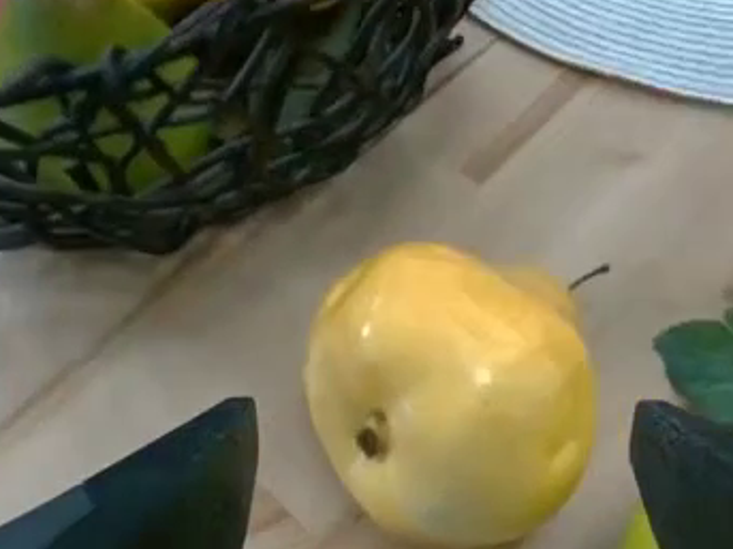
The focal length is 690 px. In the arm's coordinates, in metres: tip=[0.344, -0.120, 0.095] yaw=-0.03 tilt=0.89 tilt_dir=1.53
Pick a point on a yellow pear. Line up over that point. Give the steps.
Yellow pear: pixel (456, 419)
Going straight down, the gripper lands at: (425, 526)
Offset right in the picture ~ 0.006 m
Offset up in the picture ~ 0.019 m
Picture right, in the arm's axes = (cos(yaw), sin(yaw)) = (cos(-0.03), sin(-0.03)) = (1.000, -0.030)
Picture up, in the arm's axes = (-sin(yaw), cos(yaw)) = (0.030, 1.000)
Move = offset right * picture right + offset up * picture up = 0.006 * (1.000, -0.030) + 0.019 * (0.030, 1.000) = (0.007, 0.019) m
Target = tip + move = (0.344, -0.120) + (0.007, 0.019) = (0.351, -0.101) m
Distance to move = sqrt(0.007**2 + 0.019**2) = 0.02025 m
Lined up to begin with (within 0.02 m)? 0.02025 >= 0.02, so no
